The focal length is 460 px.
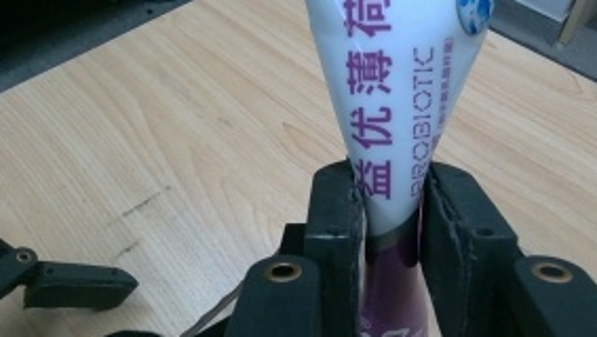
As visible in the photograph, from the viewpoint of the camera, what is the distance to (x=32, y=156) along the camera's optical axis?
11.73 inches

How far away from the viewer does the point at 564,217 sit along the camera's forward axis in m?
0.241

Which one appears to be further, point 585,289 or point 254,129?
point 254,129

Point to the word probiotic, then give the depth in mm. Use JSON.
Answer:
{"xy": [399, 76], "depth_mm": 70}

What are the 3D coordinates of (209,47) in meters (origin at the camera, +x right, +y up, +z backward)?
(-0.065, 0.091, -0.354)

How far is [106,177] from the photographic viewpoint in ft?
0.933

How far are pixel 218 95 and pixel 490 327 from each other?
0.274 metres

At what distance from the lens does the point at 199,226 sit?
10.21 inches

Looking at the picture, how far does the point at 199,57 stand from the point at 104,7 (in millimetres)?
1343

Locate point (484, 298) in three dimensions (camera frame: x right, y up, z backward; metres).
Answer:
(0.030, -0.021, -0.071)

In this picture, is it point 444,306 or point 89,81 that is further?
point 89,81

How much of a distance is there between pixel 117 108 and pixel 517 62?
283mm

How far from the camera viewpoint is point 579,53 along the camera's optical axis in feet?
3.925

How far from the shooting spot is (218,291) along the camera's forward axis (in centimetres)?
23.8

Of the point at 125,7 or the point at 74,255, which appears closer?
the point at 74,255

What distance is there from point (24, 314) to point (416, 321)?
0.217 meters

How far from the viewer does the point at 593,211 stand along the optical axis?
0.791ft

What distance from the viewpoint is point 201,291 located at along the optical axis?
0.238 m
